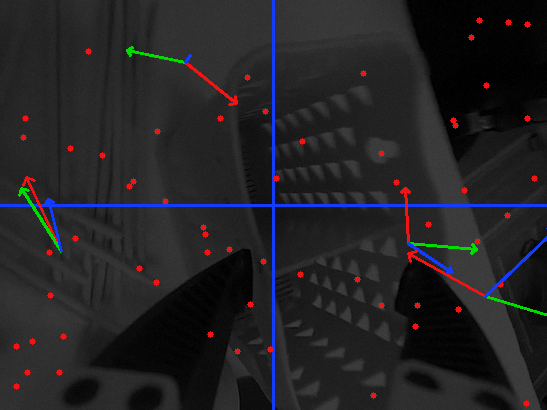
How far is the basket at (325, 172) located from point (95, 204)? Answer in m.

0.140 metres.

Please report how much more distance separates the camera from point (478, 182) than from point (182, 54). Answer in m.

1.133 metres.

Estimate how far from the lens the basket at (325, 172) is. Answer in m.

0.229 metres.

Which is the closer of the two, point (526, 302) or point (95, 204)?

Point (95, 204).

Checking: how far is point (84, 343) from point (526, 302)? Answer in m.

1.723 metres.

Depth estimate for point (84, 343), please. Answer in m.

0.240 metres.

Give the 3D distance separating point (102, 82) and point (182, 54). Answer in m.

0.052 metres.

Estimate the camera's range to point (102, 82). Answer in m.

0.230 metres.

